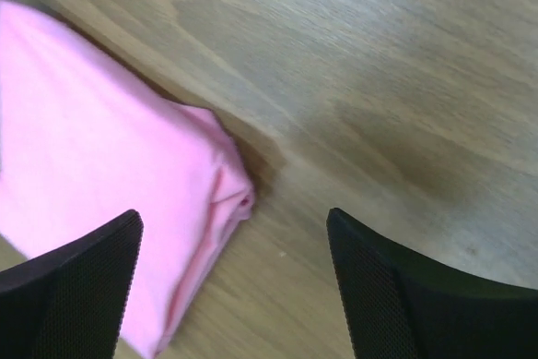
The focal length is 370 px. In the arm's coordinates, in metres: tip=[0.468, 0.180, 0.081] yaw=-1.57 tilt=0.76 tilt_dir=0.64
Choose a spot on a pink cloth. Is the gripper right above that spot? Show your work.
Pink cloth: at (93, 147)
Spot straight below the gripper: (287, 180)
Gap right in the picture ≈ -0.127 m
Gap up in the picture ≈ 0.010 m
Picture right, in the arm's axes = (cos(yaw), sin(yaw)) = (cos(-1.57), sin(-1.57)) = (0.001, -1.000)
Picture up, in the arm's axes = (-sin(yaw), cos(yaw)) = (1.000, 0.001)
Move = gap right * picture right + gap up * picture up = -0.127 * (0.001, -1.000) + 0.010 * (1.000, 0.001) = (0.010, 0.127) m
Goal = tip + move = (0.468, 0.180) + (0.010, 0.127) = (0.478, 0.307) m
Length of the move = sqrt(0.010^2 + 0.127^2) = 0.127 m
Lined up (within 0.02 m)? 0.127 >= 0.02, so no
